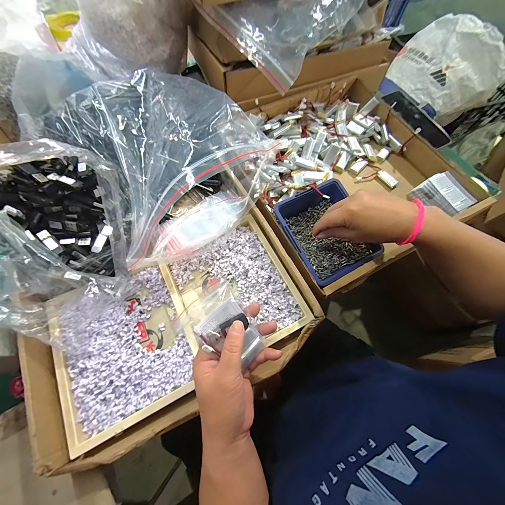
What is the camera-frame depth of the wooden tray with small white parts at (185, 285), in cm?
32.7
